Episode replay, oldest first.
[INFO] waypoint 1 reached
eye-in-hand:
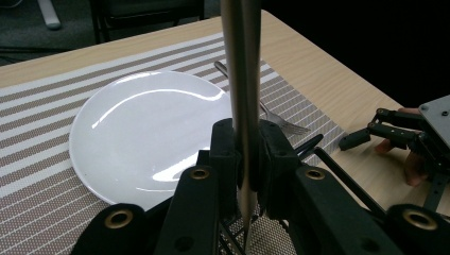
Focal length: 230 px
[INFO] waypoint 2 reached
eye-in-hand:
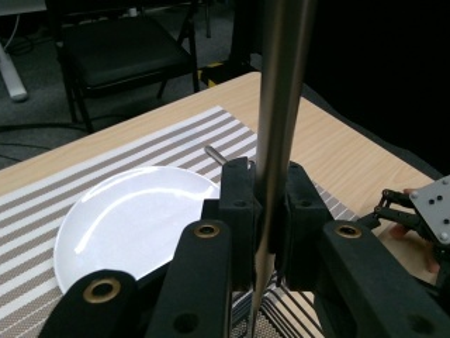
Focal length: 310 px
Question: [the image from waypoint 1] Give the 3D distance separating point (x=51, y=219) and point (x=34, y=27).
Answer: 161.7 cm

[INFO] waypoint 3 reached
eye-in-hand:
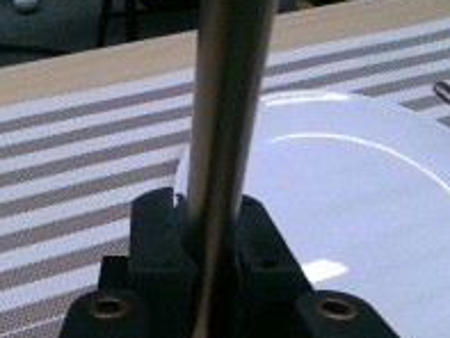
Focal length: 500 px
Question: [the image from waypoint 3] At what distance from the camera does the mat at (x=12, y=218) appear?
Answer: 26.0 cm

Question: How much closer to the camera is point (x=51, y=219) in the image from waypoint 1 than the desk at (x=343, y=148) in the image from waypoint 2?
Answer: 27.3 cm

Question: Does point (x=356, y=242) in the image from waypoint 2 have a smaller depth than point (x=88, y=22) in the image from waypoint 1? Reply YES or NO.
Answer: YES

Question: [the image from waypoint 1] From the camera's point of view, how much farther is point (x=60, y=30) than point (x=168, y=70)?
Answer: 99.4 cm

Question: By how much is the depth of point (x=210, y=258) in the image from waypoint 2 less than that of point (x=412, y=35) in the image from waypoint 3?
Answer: 38.2 cm

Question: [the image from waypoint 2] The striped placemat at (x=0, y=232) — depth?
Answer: 34.7 cm

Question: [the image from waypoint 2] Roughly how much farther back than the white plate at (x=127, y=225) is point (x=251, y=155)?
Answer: 9.8 cm

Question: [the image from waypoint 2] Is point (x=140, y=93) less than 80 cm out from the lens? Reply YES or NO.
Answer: NO

